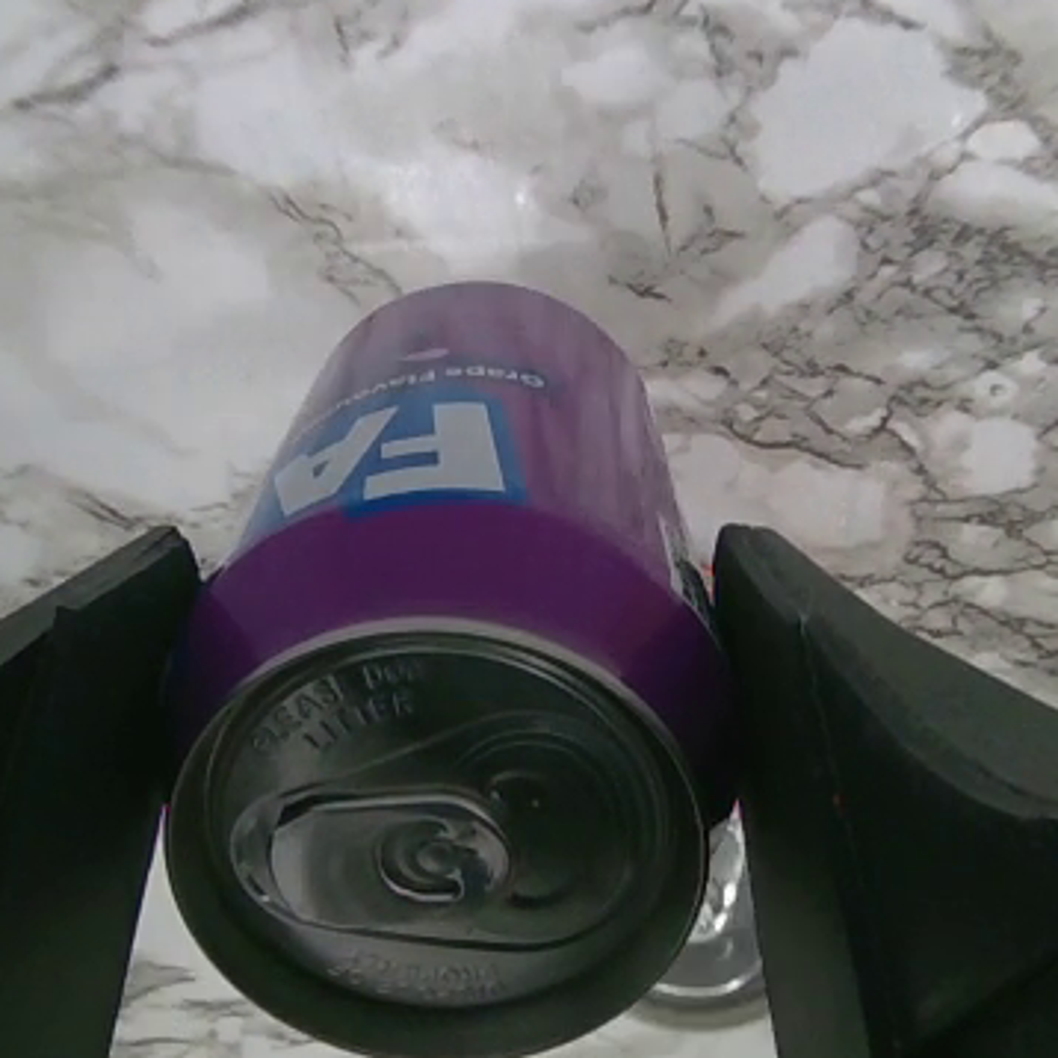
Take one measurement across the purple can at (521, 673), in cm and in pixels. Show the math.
Physical size ≈ 5.5 cm
Opposite edges: (172, 673), (728, 673)
Apparent size = 728 − 172 = 556 px
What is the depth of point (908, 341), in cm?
30.2
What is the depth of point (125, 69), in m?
0.305
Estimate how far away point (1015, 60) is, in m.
0.286
